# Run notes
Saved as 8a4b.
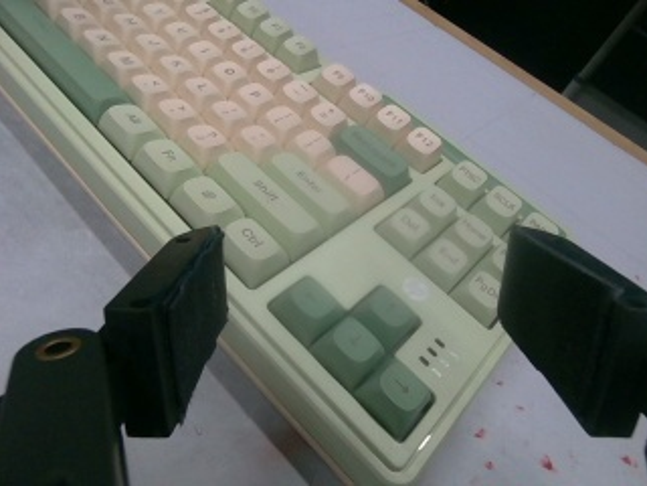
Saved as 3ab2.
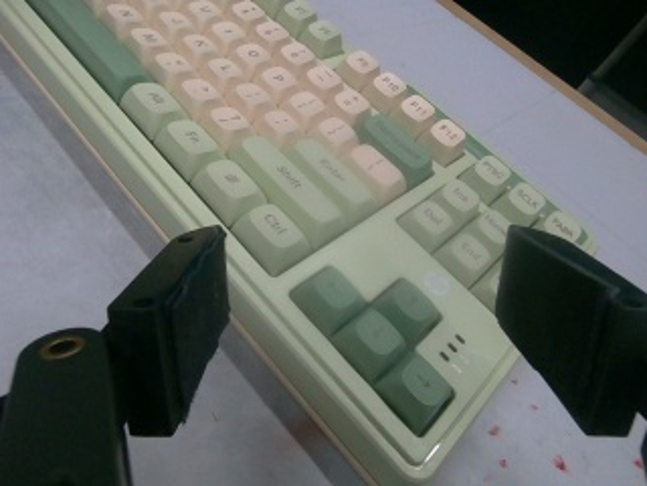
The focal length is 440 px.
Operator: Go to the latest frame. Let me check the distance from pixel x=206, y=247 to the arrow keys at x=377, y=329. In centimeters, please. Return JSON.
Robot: {"estimate_cm": 6.4}
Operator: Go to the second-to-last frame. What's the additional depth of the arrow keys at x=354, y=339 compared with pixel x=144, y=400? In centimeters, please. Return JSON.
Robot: {"estimate_cm": 6.5}
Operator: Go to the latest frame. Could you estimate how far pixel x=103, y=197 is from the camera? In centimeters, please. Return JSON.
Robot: {"estimate_cm": 16.5}
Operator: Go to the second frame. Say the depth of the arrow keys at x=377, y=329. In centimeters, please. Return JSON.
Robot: {"estimate_cm": 13.3}
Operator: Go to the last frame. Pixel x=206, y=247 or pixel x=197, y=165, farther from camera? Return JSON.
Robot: {"estimate": "pixel x=197, y=165"}
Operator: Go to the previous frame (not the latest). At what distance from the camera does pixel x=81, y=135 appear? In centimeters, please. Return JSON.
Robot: {"estimate_cm": 16.7}
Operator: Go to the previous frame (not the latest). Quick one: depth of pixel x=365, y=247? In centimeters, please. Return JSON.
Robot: {"estimate_cm": 16.7}
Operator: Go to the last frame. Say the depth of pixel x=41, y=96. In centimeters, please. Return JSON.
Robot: {"estimate_cm": 18.6}
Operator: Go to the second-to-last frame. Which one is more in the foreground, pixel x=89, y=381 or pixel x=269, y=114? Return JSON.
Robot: {"estimate": "pixel x=89, y=381"}
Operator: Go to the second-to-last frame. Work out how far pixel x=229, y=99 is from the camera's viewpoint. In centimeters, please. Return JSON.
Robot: {"estimate_cm": 20.1}
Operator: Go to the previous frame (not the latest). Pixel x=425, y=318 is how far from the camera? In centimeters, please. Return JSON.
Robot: {"estimate_cm": 15.4}
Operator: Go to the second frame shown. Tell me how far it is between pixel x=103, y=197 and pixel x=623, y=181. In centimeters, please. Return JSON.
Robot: {"estimate_cm": 34.5}
